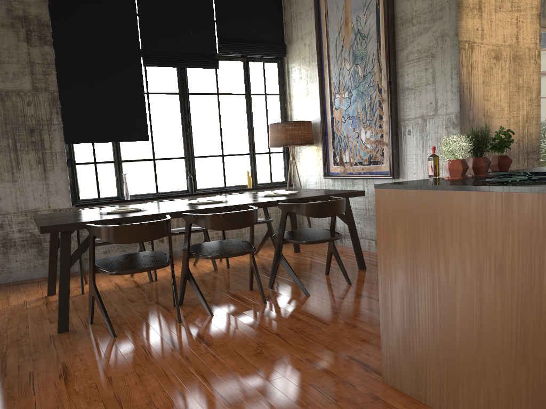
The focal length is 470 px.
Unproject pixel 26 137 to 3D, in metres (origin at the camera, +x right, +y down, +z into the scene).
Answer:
(-3.44, -1.15, 6.60)

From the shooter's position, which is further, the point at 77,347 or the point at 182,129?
the point at 182,129

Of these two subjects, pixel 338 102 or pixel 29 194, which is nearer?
pixel 29 194

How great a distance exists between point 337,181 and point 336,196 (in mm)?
1898

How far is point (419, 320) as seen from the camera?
2.67 m

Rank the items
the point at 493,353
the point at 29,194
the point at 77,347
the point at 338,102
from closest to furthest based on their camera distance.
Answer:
the point at 493,353 < the point at 77,347 < the point at 29,194 < the point at 338,102

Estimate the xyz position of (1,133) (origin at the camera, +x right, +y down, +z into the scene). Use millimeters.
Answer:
(-3700, -1172, 6449)

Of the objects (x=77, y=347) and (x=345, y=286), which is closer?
(x=77, y=347)

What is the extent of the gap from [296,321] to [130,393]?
1636 mm

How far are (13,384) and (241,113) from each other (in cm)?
589

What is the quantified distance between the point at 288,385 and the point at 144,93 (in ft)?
18.5

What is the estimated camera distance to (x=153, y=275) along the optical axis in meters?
6.50

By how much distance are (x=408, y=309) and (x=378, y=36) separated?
4696 millimetres

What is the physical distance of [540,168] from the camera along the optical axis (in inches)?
137

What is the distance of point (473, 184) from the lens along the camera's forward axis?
2328 millimetres

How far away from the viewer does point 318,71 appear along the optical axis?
7.50 metres

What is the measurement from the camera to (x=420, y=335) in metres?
2.67

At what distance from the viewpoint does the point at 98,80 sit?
7002mm

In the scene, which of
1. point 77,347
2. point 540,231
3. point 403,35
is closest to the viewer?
point 540,231

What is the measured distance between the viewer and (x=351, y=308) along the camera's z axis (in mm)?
4513

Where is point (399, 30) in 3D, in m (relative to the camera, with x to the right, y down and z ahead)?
(1.62, -2.42, 6.05)

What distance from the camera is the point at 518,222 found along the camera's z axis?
6.79 ft

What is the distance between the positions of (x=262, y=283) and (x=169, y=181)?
2.94m
